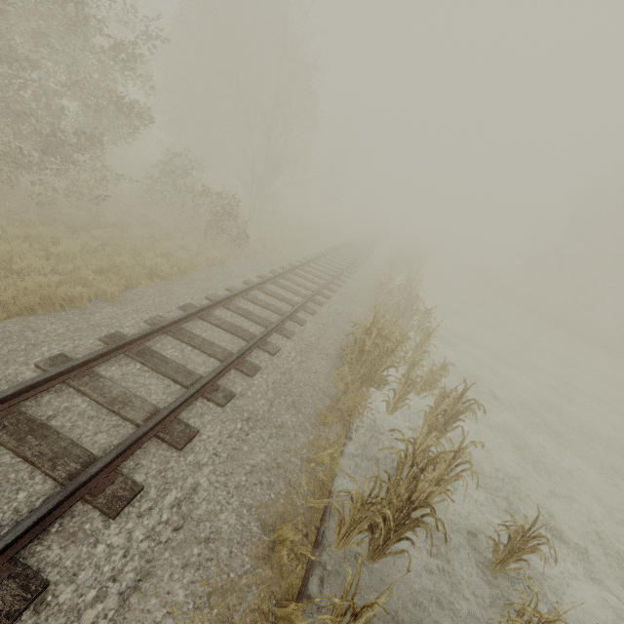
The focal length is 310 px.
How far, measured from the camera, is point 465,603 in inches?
173

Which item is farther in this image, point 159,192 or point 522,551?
point 159,192

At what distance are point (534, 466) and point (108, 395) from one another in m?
9.79

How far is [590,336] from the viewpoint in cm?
2789

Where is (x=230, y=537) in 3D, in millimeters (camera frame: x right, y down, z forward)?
(-910, 2524, 3488)

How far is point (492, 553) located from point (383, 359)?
399 cm

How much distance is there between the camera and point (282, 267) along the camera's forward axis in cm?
1260

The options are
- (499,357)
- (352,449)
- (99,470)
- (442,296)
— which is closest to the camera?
(99,470)

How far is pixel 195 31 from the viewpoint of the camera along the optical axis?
21438 mm

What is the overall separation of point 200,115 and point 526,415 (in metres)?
29.0

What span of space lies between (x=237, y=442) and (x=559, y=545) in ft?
21.4

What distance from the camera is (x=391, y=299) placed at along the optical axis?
13.5 meters

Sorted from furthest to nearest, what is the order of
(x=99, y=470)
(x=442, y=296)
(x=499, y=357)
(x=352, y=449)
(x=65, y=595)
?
(x=442, y=296) > (x=499, y=357) > (x=352, y=449) > (x=99, y=470) > (x=65, y=595)

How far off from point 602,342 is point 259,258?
30905mm

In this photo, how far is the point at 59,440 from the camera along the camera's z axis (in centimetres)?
358

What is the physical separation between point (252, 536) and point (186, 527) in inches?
29.2

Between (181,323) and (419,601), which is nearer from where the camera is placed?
(419,601)

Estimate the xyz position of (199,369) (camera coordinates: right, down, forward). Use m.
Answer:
(-2.01, 1.02, 5.56)

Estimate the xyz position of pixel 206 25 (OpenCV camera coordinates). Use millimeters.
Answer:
(-7391, -19992, 21797)

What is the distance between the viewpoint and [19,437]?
3459 millimetres

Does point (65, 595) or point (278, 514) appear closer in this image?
point (65, 595)

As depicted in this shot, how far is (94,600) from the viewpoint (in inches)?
103
